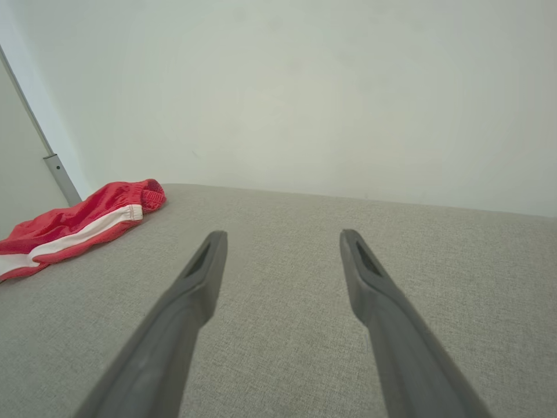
Looking at this photo, what's the depth of point (x=426, y=343) in centimetres?
Seen from the camera, point (x=426, y=343) lies at a depth of 6.3 cm.

In three-dimensional space, how far apart are point (x=323, y=249) and the grey post seen at (x=58, y=174) in centimetres?
Between point (x=323, y=249) and the grey post seen at (x=58, y=174), the distance is 102.3 cm.

Give me the depth of the grey post seen at (x=58, y=174). Use centimetres.
The distance between the lens and the grey post seen at (x=58, y=174) is 95.6 cm.

Which one is deeper in the image, point (x=49, y=339) or point (x=447, y=56)?
Between point (x=447, y=56) and point (x=49, y=339), the object deeper in the scene is point (x=447, y=56).

Depth estimate for point (x=380, y=60), please. Use centimetres.
Looking through the camera, point (x=380, y=60) is about 43.8 cm away.

Does the gap between the lens and point (x=542, y=61) exceed 60 cm?
nope

